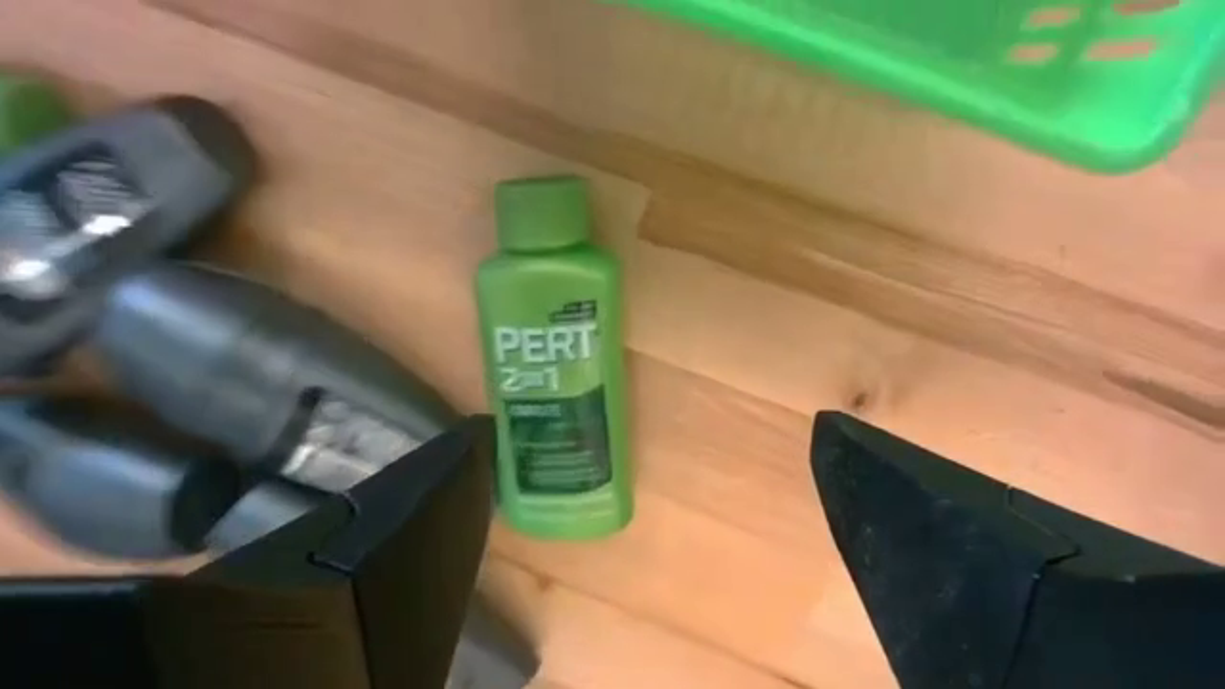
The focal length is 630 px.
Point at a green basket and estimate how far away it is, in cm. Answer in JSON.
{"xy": [1091, 115], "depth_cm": 9.2}
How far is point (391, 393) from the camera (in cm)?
16.8
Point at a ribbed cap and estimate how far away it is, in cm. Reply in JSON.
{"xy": [542, 201], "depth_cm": 14.6}
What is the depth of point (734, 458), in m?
0.183
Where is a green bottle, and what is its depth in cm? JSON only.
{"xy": [550, 280], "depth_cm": 14.5}
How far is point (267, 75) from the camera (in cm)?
16.5
